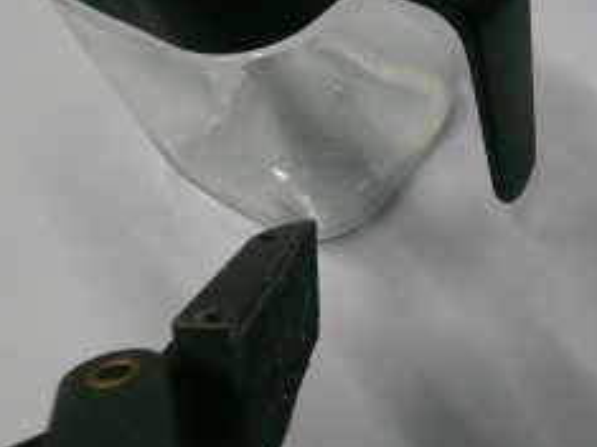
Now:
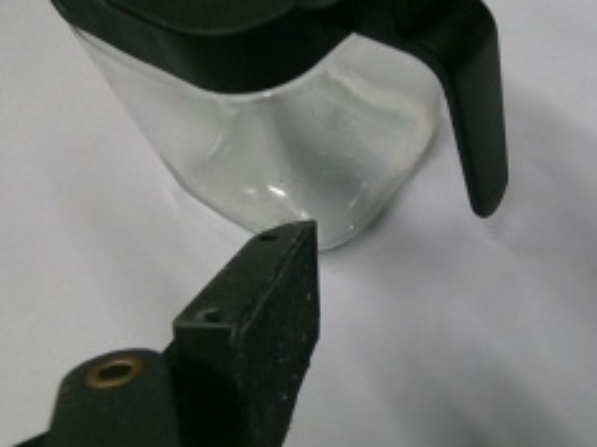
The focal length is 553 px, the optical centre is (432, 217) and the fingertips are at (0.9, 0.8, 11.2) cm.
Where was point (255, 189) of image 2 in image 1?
[253, 170]
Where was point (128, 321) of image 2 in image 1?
[116, 316]
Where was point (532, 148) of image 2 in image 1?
[561, 128]
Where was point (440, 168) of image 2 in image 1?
[458, 149]
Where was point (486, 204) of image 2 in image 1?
[510, 188]
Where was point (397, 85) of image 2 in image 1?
[410, 56]
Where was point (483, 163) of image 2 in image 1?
[509, 139]
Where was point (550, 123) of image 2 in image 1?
[580, 100]
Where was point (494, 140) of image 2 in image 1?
[521, 115]
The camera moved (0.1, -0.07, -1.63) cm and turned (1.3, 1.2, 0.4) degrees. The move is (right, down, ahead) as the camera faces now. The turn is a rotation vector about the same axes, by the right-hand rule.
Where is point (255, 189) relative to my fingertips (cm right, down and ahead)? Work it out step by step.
In image 1: (253, 170)
Lens distortion: small
With the camera's turn undone = (253, 170) rotated by (-1.3, -1.2, -0.4) degrees = (240, 184)
Disparity in x = 240 − 255 = -15 px
Pixels from centre = 240 − 432 = -192 px
Depth = (focal length × move right − pixels from centre × move ahead) ÷ disparity = (553 × 0.1 − (-192) × (-1.63)) ÷ (-15) = (55.3 − 312.96) ÷ (-15) = -257.66 ÷ (-15) = 17.2 cm
Right of the camera = (x − centre x) × depth ÷ focal length = (255 − 432) × 17.2 ÷ 553 = -5.5 cm
Down from the camera = (y − centre y) × depth ÷ focal length = (189 − 217) × 17.2 ÷ 553 = -0.9 cm
From the fingertips = (right, down, depth) − fingertips = (-5.5, -0.9, 17.2) − (0.9, 0.8, 11.2) = (-6.4, -1.7, 6.0) cm
Between the fingers? no
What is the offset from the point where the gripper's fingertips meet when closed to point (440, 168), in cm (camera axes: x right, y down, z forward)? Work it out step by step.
In image 1: (458, 149)
Lens distortion: small
With the camera's turn undone = (458, 149) rotated by (-1.3, -1.2, -0.4) degrees = (446, 162)
Disparity in x = 446 − 440 = 6 px, too small to triangulate
Estimated depth ≈ 17.4 cm
Right of the camera = (x − centre x) × depth ÷ focal length = (440 − 432) × 17.4 ÷ 553 = 0.3 cm
Down from the camera = (y − centre y) × depth ÷ focal length = (168 − 217) × 17.4 ÷ 553 = -1.5 cm
From the fingertips = (right, down, depth) − fingertips = (0.3, -1.5, 17.4) − (0.9, 0.8, 11.2) = (-0.6, -2.3, 6.2) cm
Between the fingers? no
